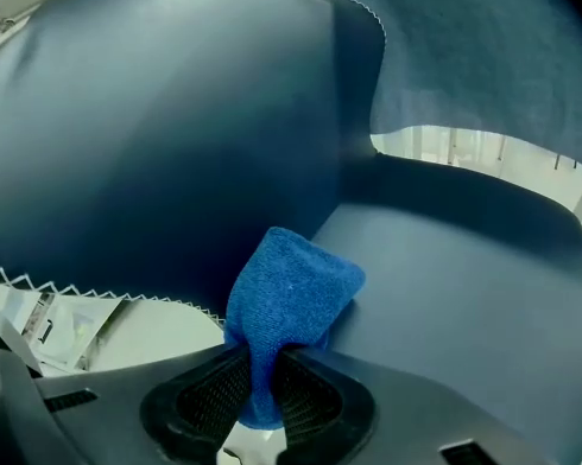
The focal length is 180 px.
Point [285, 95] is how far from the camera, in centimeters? Its depth is about 15.4 cm.
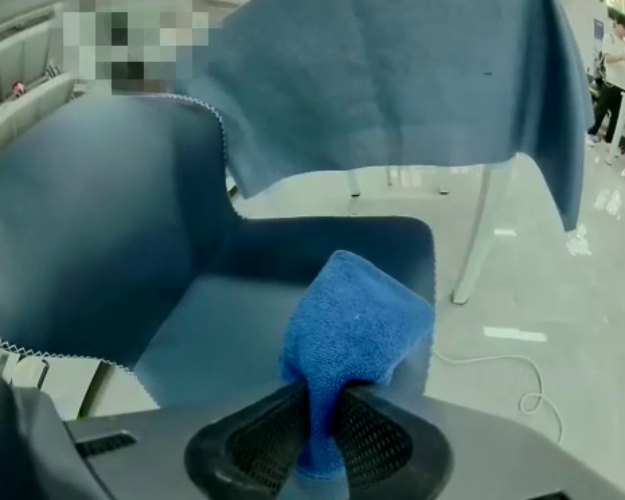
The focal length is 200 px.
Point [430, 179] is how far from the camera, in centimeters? Its depth is about 112.4 cm.
